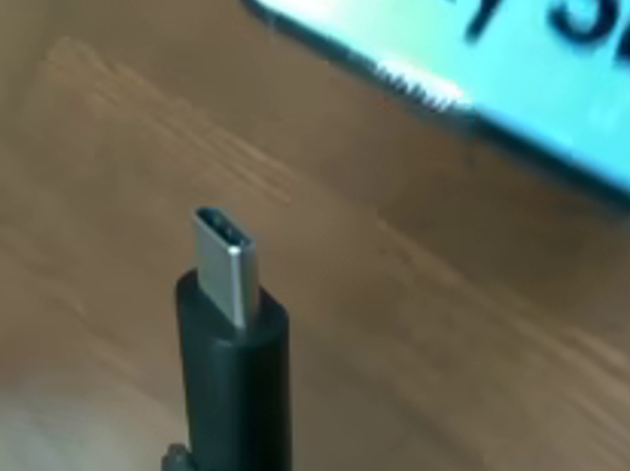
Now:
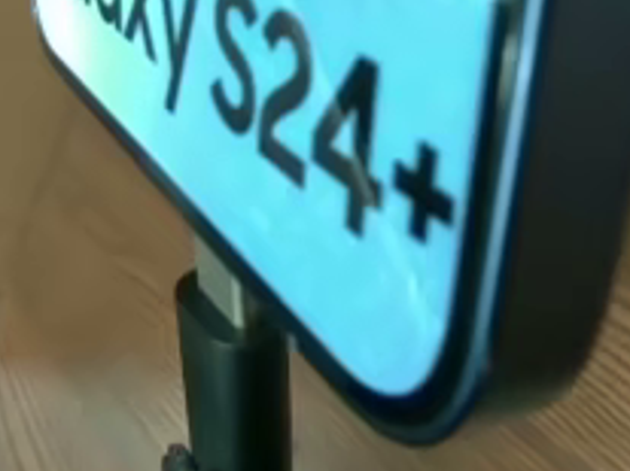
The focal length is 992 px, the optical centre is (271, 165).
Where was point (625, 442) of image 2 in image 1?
[561, 469]
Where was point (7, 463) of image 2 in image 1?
out of view
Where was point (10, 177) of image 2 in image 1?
out of view
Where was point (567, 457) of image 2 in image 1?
out of view
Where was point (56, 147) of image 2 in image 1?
out of view
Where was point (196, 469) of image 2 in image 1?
on the gripper
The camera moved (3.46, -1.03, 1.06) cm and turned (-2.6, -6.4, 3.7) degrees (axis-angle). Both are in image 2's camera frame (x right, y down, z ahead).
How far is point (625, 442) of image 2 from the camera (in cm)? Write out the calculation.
Same point in image 1: (561, 469)
Lens distortion: small
With the camera's turn undone = (561, 469) rotated by (2.6, 6.4, -3.7) degrees = (700, 408)
Shift in x = 700 − 625 = 75 px
Pixels from centre = 700 − 271 = 429 px
Depth = (focal length × move right − pixels from centre × move ahead) / shift = (992 × 3.46 − 429 × 1.06) / 75 = (3432.32 − 454.74) / 75 = 2977.58 / 75 = 39.7 cm
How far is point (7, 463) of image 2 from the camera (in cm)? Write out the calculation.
Same point in image 1: out of view, so can't triangulate
Estimated depth ≈ 83.3 cm
